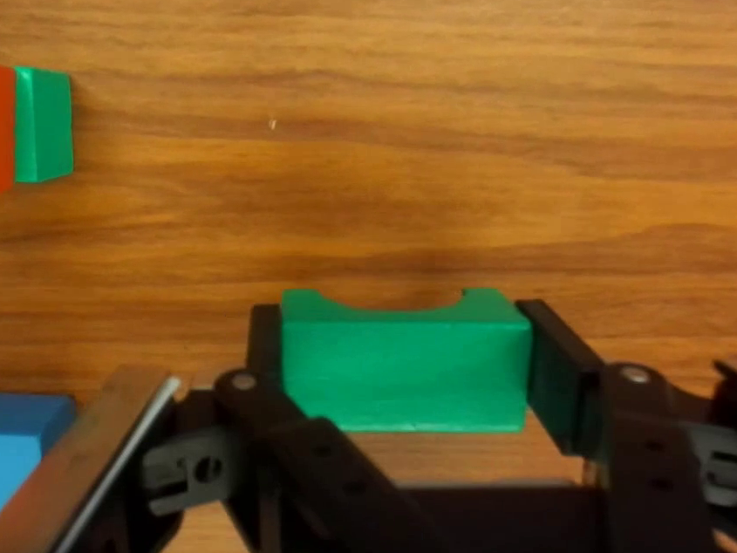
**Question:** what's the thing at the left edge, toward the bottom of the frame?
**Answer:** a blue block

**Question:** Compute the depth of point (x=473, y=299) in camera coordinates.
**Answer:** 176 millimeters

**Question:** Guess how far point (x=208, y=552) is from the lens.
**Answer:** 232 millimeters

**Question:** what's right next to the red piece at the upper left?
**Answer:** A small green block is right next to the red piece.

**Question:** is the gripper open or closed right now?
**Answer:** It's partly open, with its fingers on either side of a block.

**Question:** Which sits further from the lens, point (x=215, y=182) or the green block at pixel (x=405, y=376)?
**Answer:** Point (x=215, y=182)

